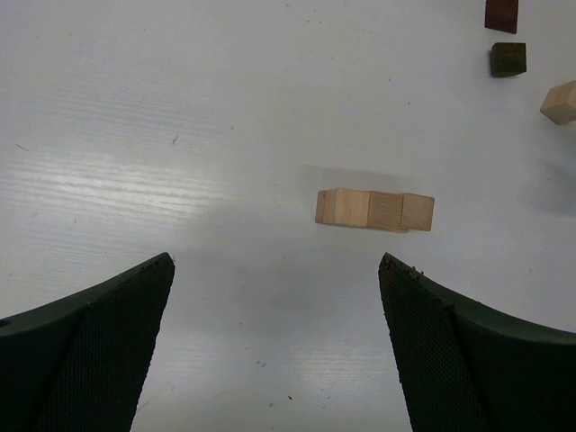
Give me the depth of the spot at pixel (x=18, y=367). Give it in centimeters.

I'd say 6.7 centimeters.

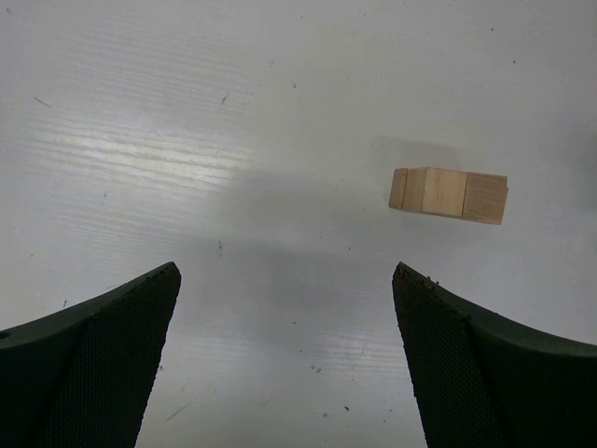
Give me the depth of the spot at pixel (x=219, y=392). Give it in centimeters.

I'd say 27.4 centimeters.

